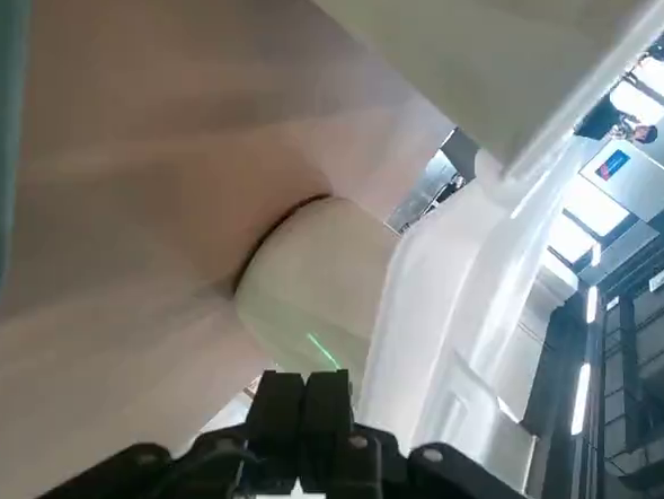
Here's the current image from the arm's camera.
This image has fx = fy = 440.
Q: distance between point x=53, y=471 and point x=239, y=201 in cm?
25.3 centimetres
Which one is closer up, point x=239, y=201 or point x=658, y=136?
point x=239, y=201
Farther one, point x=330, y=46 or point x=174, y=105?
point x=330, y=46
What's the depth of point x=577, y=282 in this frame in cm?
622.8 centimetres
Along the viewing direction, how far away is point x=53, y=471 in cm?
31.5 centimetres
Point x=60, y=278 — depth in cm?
17.2 centimetres
